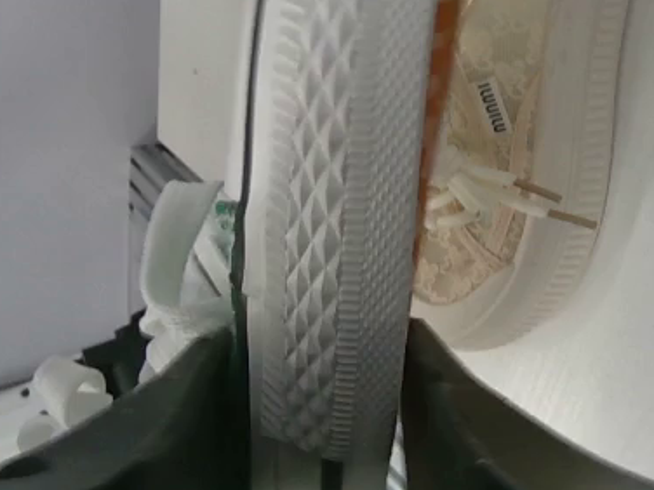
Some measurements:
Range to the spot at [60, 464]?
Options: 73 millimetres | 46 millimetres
73 millimetres
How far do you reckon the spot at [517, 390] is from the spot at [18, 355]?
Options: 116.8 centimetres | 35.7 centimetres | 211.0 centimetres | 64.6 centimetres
64.6 centimetres
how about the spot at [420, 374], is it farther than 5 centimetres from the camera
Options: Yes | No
Yes
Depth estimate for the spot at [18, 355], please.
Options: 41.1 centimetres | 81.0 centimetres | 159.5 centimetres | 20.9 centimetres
81.0 centimetres
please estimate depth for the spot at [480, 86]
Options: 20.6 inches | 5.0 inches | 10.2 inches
10.2 inches
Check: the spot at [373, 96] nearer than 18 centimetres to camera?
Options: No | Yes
Yes
